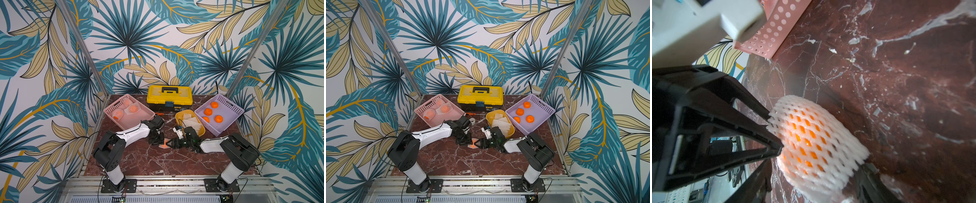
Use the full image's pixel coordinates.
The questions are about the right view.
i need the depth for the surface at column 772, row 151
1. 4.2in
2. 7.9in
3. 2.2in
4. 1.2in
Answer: 1
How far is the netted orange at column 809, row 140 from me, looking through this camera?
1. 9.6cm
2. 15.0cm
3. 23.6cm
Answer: 1
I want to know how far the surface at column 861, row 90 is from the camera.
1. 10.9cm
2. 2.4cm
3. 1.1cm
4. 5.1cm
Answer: 1
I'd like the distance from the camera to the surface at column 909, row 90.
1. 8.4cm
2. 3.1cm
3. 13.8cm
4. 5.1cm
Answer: 1
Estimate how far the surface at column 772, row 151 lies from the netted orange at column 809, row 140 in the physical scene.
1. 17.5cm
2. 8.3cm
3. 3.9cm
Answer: 3
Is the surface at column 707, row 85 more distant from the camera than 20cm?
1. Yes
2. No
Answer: 2
